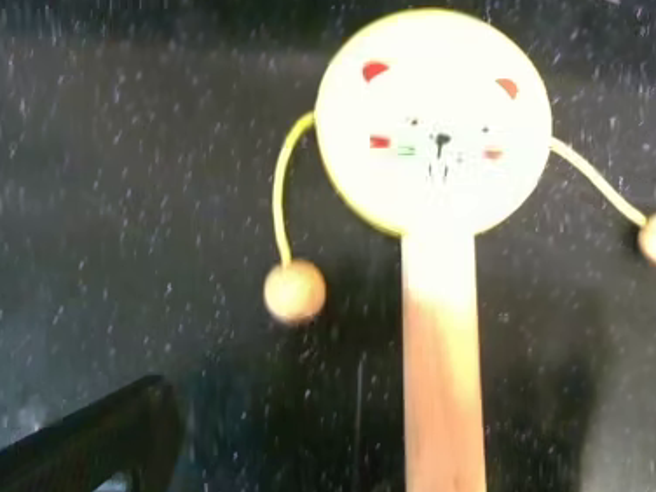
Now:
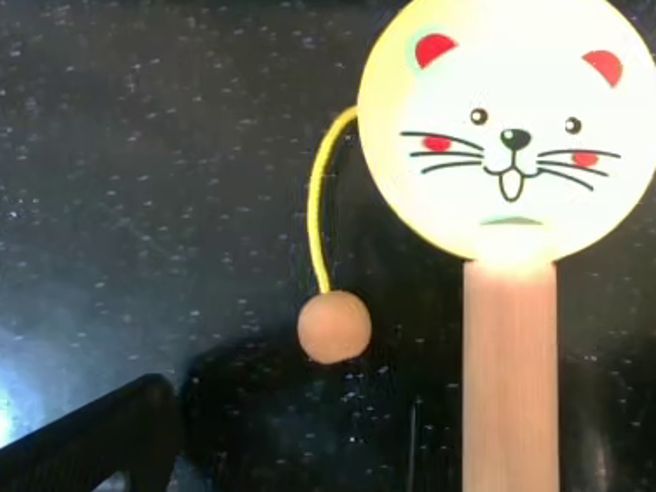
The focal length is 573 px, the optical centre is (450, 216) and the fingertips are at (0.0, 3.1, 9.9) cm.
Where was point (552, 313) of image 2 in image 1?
[474, 275]
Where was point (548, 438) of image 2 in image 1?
[475, 374]
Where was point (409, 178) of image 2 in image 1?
[357, 168]
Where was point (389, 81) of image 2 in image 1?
[342, 92]
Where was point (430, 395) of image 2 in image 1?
[374, 351]
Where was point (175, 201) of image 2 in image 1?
[153, 192]
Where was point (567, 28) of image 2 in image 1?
[479, 59]
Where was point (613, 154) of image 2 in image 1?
[513, 151]
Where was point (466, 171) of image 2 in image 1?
[402, 163]
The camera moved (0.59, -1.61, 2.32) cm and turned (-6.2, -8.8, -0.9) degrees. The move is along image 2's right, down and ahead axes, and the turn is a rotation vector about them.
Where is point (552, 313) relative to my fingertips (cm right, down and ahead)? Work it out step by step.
Match in image 1: (474, 275)
Lens distortion: small
Corrected for the turn = (474, 275) rotated by (6.2, 8.8, 0.9) degrees = (563, 214)
Shift in y = 214 - 313 = -99 px
Pixels from centre = 214 - 216 = -2 px
Depth = (focal length * move down - pixels from centre * move ahead) / shift = (573 * (-1.61) - (-2) * 2.32) / (-99) = (-922.53 - (-4.64)) / (-99) = -917.89 / (-99) = 9.3 cm
Right of the camera = (x - centre x) * depth / focal length = (552 - 450) * 9.3 / 573 = 1.7 cm
Down from the camera = (y - centre y) * depth / focal length = (313 - 216) * 9.3 / 573 = 1.6 cm
From the fingertips = (right, down, depth) - fingertips = (1.7, 1.6, 9.3) - (0.0, 3.1, 9.9) = (1.7, -1.5, -0.6) cm
Between the fingers? maybe
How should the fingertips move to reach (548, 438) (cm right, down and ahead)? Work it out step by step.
Match in image 1: (475, 374)
Lens distortion: small
Corrected for the turn = (475, 374) rotated by (6.2, 8.8, 0.9) degrees = (561, 312)
Shift in y = 312 - 438 = -126 px
Pixels from centre = 312 - 216 = 96 px
Depth = (focal length * move down - pixels from centre * move ahead) / shift = (573 * (-1.61) - 96 * 2.32) / (-126) = (-922.53 - 222.72) / (-126) = -1145.25 / (-126) = 9.1 cm
Right of the camera = (x - centre x) * depth / focal length = (548 - 450) * 9.1 / 573 = 1.6 cm
Down from the camera = (y - centre y) * depth / focal length = (438 - 216) * 9.1 / 573 = 3.5 cm
From the fingertips = (right, down, depth) - fingertips = (1.6, 3.5, 9.1) - (0.0, 3.1, 9.9) = (1.6, 0.4, -0.8) cm
Between the fingers? yes
